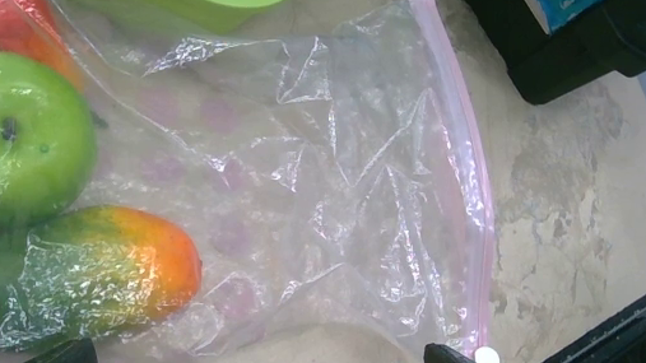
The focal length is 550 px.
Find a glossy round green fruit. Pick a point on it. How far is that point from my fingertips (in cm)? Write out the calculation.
Where the fingertips would meet: pixel (257, 352), depth: about 14.8 cm
Glossy round green fruit: pixel (1, 153), depth: about 22.0 cm
Forward = object depth - fingertip depth = 22.0 - 14.8 = 7.2 cm
Right of the fingertips: about -10.7 cm
Down from the fingertips: about -6.8 cm
Straight-line distance = sqrt(forward^2 + right^2 + down^2) = sqrt(7.2^2 + (-10.7)^2 + (-6.8)^2) = 14.6 cm
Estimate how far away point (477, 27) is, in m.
0.53
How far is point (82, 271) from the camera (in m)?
0.23
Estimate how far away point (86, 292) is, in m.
0.23
